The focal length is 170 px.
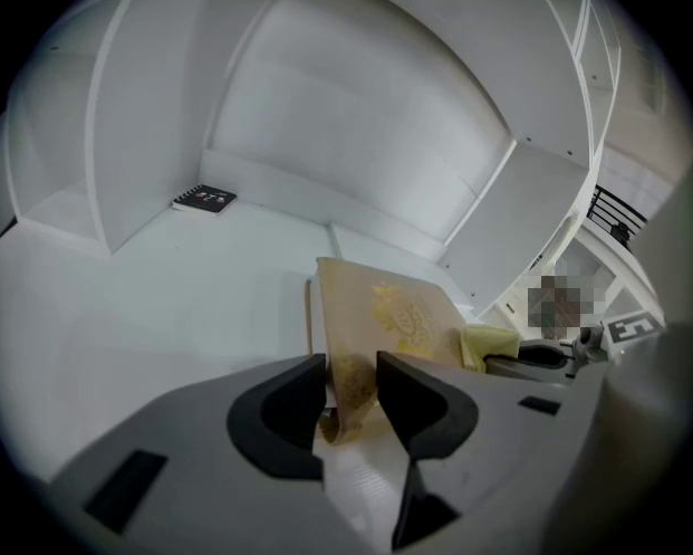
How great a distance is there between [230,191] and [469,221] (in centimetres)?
64.8

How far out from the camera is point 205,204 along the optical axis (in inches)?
8.18

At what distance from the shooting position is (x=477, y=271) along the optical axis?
16.25 inches

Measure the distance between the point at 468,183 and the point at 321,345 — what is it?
0.577 m

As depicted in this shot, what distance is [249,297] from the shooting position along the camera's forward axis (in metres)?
0.152

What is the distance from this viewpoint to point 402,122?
271mm

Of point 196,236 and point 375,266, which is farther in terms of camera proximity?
point 375,266

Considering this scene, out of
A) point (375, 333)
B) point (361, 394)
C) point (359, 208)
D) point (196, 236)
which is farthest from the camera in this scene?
point (359, 208)

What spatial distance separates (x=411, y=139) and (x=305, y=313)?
417 mm

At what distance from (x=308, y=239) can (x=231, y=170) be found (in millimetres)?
205

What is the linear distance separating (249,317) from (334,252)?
18.3cm

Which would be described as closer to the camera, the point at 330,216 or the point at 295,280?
the point at 295,280

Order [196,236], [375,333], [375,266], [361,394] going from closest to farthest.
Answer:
[361,394]
[375,333]
[196,236]
[375,266]

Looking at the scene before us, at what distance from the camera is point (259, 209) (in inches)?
11.35

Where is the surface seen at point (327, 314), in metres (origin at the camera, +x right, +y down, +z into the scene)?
(-0.014, 0.028, 0.124)

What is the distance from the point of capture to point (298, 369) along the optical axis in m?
0.078

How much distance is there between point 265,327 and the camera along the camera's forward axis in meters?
0.139

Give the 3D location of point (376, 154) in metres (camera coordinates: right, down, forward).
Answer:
(0.066, -0.268, 0.314)

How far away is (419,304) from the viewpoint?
0.194m

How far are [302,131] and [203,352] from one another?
1.228 feet

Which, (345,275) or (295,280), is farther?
(295,280)

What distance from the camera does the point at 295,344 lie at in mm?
142

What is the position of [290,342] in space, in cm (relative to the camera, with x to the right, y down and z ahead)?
(-5.0, 5.8, 14.1)
